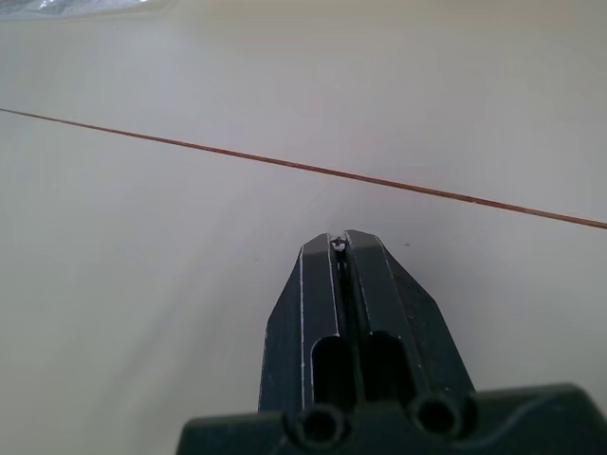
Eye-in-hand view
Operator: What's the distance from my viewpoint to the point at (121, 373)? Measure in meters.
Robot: 0.108
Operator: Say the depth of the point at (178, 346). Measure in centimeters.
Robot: 11.1
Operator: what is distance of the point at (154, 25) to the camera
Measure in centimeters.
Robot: 28.5
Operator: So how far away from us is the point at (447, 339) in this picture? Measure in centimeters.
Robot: 6.2
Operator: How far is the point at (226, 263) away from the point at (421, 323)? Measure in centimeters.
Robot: 7.9
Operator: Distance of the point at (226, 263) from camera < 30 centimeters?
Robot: Yes.
